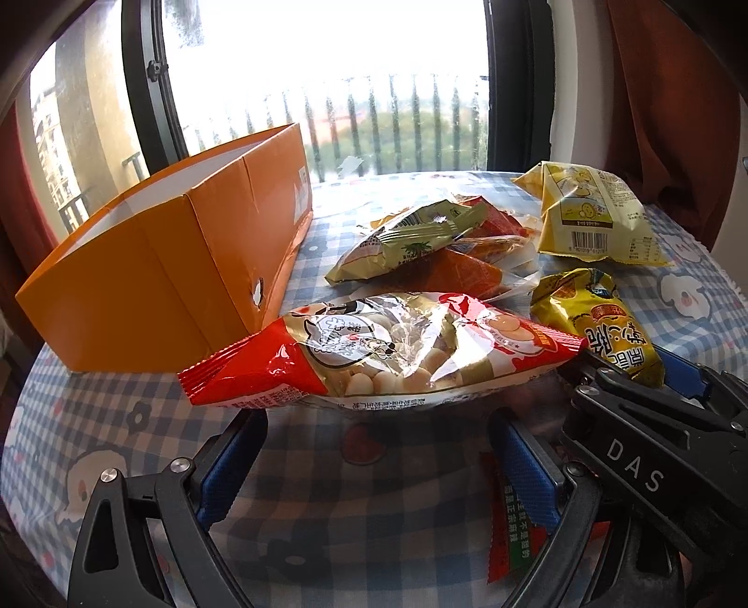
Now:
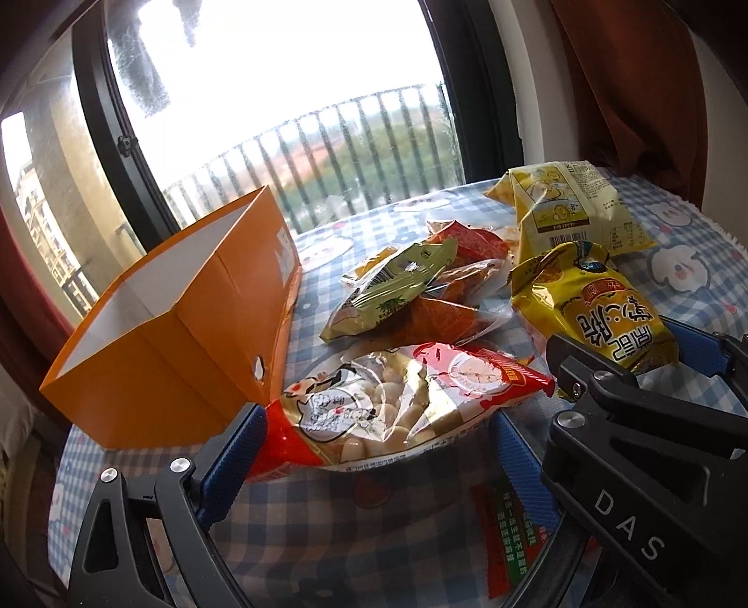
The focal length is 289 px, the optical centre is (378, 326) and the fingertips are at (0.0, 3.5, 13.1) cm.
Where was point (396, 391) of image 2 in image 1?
[417, 332]
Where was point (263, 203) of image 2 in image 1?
[292, 135]
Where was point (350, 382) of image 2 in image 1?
[367, 314]
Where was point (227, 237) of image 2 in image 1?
[256, 150]
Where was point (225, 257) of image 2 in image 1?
[250, 166]
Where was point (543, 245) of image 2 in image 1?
[565, 237]
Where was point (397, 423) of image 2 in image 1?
[418, 364]
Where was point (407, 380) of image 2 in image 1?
[431, 323]
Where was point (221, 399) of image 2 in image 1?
[210, 318]
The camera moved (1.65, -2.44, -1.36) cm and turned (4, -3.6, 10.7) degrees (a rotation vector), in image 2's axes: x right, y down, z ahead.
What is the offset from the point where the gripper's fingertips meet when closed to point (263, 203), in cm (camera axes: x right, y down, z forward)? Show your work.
Match in image 1: (292, 135)
Lens distortion: too large to triangulate
Depth ≈ 25.2 cm
Right of the camera ≈ -11.4 cm
Down from the camera ≈ -12.2 cm
From the fingertips = (right, down, depth) - fingertips = (-11.4, -12.2, 25.2) - (0.0, 3.5, 13.1) = (-11.4, -15.7, 12.1) cm
Is that point where the fingertips would close? no
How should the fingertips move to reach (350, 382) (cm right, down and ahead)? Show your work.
Match in image 1: (367, 314)
Lens distortion: small
With the camera's turn undone = (367, 314) rotated by (-4, 3.6, -10.7) degrees = (385, 335)
Disparity in y = 335 - 382 = -47 px
Pixels from centre = 335 - 326 = 9 px
Depth = (focal length × move down - pixels from centre × move ahead) / disparity = (289 × (-2.44) - 9 × (-1.36)) / (-47) = (-705.16 - (-12.24)) / (-47) = -692.92 / (-47) = 14.7 cm
Right of the camera = (x - centre x) × depth / focal length = (350 - 378) × 14.7 / 289 = -1.4 cm
Down from the camera = (y - centre y) × depth / focal length = (382 - 326) × 14.7 / 289 = 2.8 cm
From the fingertips = (right, down, depth) - fingertips = (-1.4, 2.8, 14.7) - (0.0, 3.5, 13.1) = (-1.4, -0.7, 1.6) cm
Is that point where the fingertips would close? no
